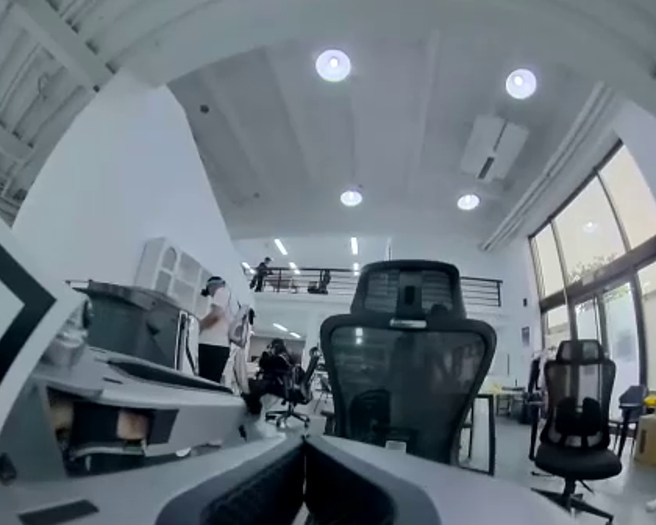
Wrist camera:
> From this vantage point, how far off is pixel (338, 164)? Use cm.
It's about 552.0 cm away.
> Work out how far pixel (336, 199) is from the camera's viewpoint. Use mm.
I'd estimate 6346 mm.
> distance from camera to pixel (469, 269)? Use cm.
Roughly 574.4 cm.
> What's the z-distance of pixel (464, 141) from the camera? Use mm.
4390 mm, roughly.
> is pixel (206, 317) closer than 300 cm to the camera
Yes.
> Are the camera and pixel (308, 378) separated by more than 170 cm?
Yes.
